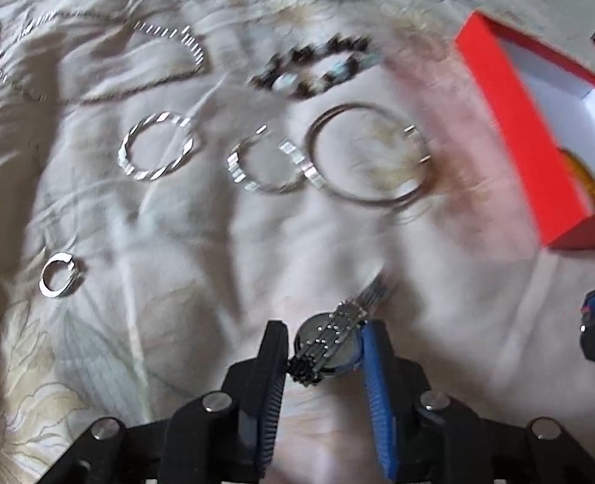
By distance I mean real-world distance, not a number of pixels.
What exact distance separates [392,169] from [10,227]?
7.72 inches

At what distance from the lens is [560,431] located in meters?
0.057

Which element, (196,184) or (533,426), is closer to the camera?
(533,426)

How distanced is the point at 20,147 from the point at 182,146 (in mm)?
91

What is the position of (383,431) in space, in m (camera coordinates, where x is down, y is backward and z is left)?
(0.043, -0.076, -0.019)

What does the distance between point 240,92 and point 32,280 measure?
151 millimetres

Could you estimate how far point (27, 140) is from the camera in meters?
0.155

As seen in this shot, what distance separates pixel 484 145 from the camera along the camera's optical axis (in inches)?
8.94

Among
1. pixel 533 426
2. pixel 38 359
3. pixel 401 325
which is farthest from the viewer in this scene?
pixel 401 325

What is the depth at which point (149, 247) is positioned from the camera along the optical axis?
14.9 centimetres

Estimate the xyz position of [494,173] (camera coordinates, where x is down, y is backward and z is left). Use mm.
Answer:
(-44, -216, -128)

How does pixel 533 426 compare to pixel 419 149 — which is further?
pixel 419 149

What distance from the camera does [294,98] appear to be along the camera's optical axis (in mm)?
212

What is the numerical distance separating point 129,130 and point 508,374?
22.7 centimetres

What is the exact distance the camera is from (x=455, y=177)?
0.202 metres

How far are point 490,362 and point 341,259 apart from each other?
0.286 feet

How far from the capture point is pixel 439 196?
0.622 ft

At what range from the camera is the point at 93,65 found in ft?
0.612

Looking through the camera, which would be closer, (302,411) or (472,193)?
(302,411)

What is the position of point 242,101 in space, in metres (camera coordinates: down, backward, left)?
(-0.080, -0.202, 0.032)

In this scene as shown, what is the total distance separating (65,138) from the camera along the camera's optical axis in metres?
0.167

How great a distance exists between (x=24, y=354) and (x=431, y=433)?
0.478 ft

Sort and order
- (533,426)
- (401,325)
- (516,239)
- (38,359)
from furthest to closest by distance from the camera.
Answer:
(516,239)
(401,325)
(38,359)
(533,426)
